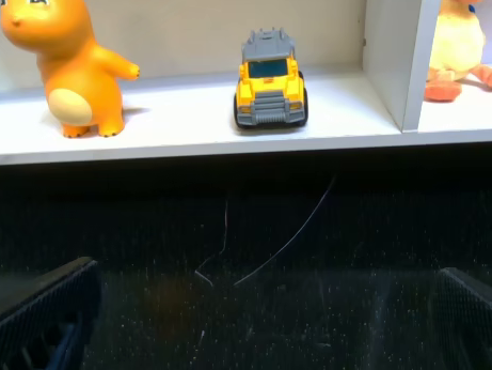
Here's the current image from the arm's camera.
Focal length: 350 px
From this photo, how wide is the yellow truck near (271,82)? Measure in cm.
Approximately 5.3cm.

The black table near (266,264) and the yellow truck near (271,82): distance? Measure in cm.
Approximately 15.3cm.

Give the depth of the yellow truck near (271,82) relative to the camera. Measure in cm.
Approximately 28.2cm.

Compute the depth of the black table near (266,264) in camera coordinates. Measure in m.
Approximately 0.300m.

